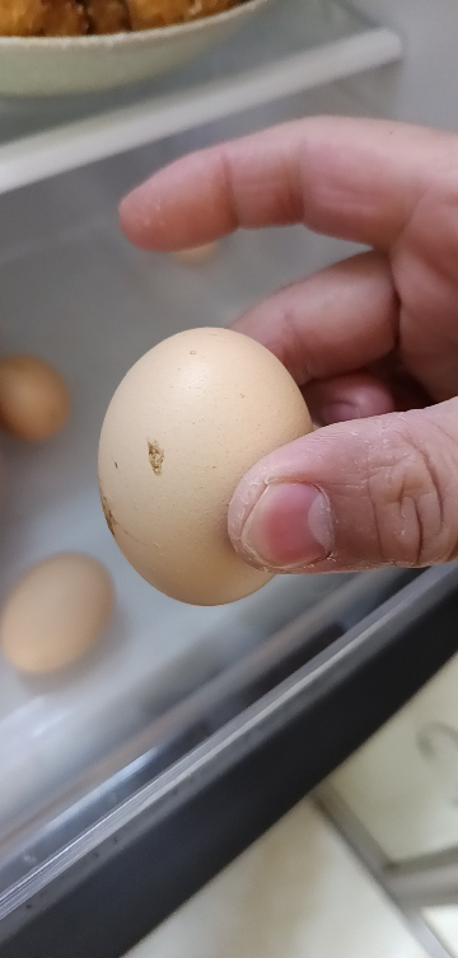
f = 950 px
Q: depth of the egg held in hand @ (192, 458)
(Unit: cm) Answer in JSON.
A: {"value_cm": 17.2}
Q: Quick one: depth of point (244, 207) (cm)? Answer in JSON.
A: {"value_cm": 24.0}
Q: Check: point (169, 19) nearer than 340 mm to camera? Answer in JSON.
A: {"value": true}
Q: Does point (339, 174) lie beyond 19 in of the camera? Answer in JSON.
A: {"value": false}
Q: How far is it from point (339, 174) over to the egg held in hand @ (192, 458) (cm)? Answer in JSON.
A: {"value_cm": 8.9}
